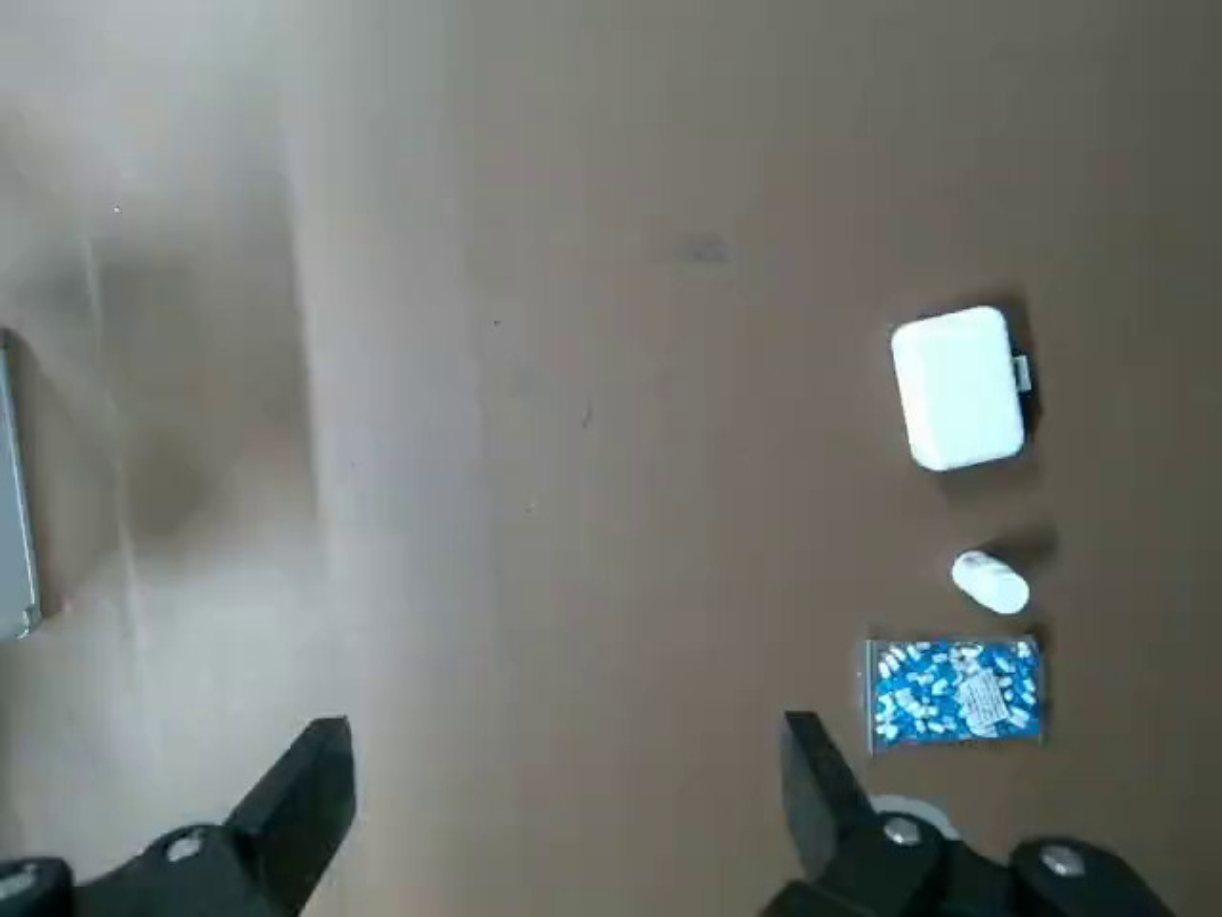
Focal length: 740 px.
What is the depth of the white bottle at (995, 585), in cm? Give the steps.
Real size ≈ 5.9 cm
Edge pixels: (957, 560), (1024, 605)
Size in pixels = √((1024 − 957)² + (605 − 560)²) = 81 px
Distance = focal length × real size ÷ size in pixels = 740 × 5.9 ÷ 81 = 53.9 cm
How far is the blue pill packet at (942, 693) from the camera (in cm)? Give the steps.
Real size ≈ 13.5 cm
Edge pixels: (867, 696), (1043, 691)
Size in pixels = √((1043 − 867)² + (696 − 691)²) = 176 px
Distance = focal length × real size ÷ size in pixels = 740 × 13.5 ÷ 176 = 56.8 cm
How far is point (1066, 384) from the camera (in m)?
0.546
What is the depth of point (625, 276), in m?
0.548
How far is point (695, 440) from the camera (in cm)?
56.2
